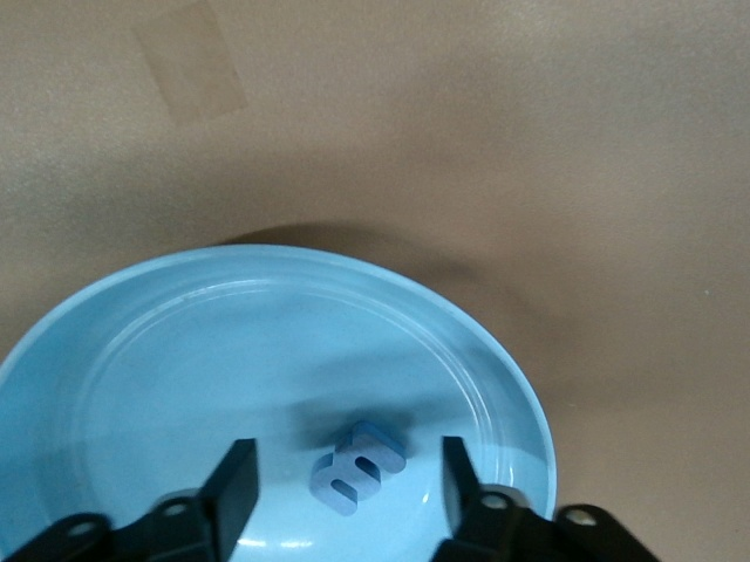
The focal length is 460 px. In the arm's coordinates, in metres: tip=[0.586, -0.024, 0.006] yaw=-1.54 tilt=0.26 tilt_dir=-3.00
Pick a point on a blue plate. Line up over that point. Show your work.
Blue plate: at (199, 350)
Spot straight below the gripper: (350, 453)
Offset right in the picture ≈ -0.051 m
Offset up in the picture ≈ 0.041 m
Picture right, in the arm's axes = (cos(yaw), sin(yaw)) = (cos(-1.54), sin(-1.54)) = (0.031, -1.000)
Picture up, in the arm's axes = (-sin(yaw), cos(yaw)) = (1.000, 0.031)
Move = offset right · picture right + offset up · picture up = -0.051 · (0.031, -1.000) + 0.041 · (1.000, 0.031) = (0.039, 0.052) m
Goal = tip + move = (0.586, -0.024) + (0.039, 0.052) = (0.625, 0.028) m
Distance to move = √(0.039² + 0.052²) = 0.065 m
Lined up before the move (within 0.02 m)? 0.065 ≥ 0.02, so no
